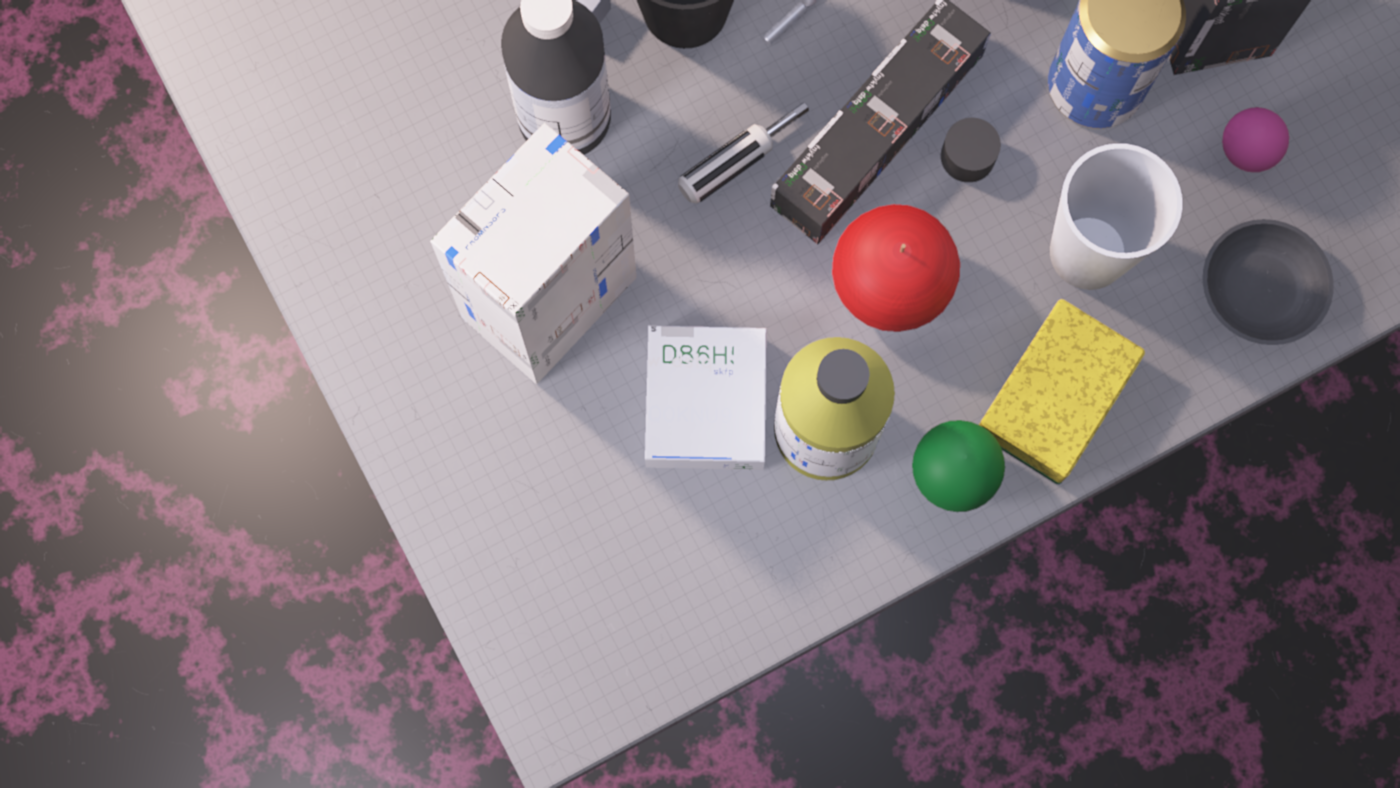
viewer distance to the spot at pixel x=1162, y=155 - 1.36 m.
depth reading for the bowl near x=1268, y=282 - 1.33 m.
the spot at pixel x=952, y=313 camera distance - 1.33 m.
